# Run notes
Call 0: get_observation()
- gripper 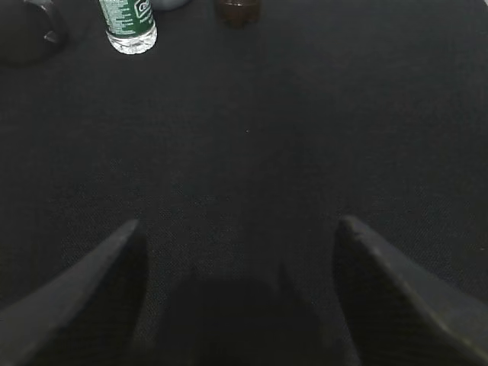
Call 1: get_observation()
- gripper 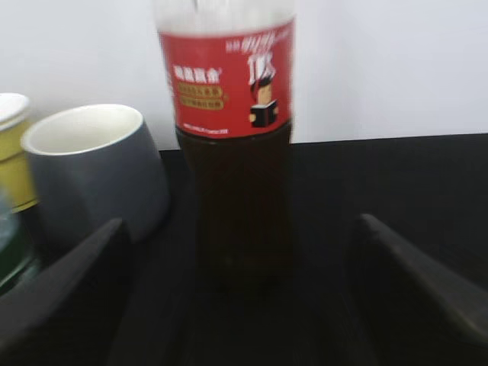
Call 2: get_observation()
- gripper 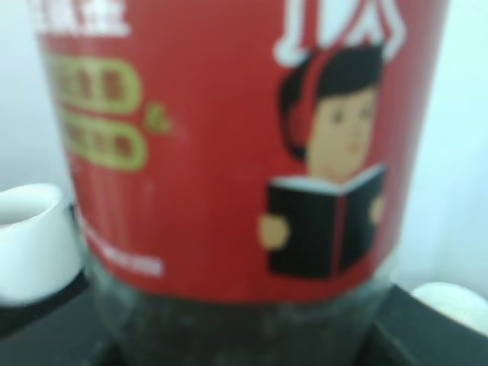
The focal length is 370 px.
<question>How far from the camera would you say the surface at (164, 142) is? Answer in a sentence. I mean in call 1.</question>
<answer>Relative to the camera, the surface at (164, 142) sits at a depth of 45.4cm.</answer>
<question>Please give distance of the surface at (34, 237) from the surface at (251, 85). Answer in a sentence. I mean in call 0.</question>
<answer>In the real scene, the surface at (34, 237) and the surface at (251, 85) are separated by 22.1cm, point to point.</answer>
